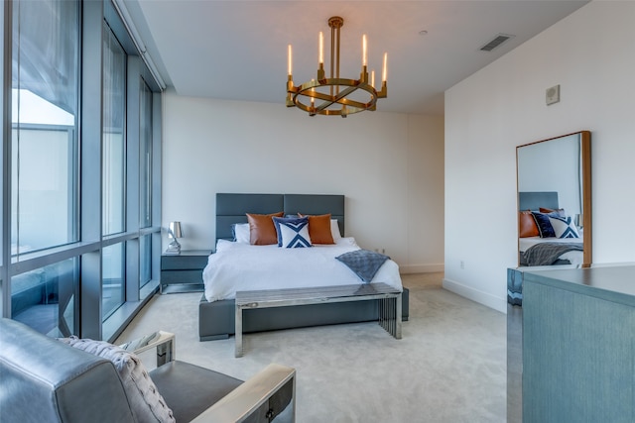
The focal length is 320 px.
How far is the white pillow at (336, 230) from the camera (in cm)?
493.8
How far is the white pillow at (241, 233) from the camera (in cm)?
457.8
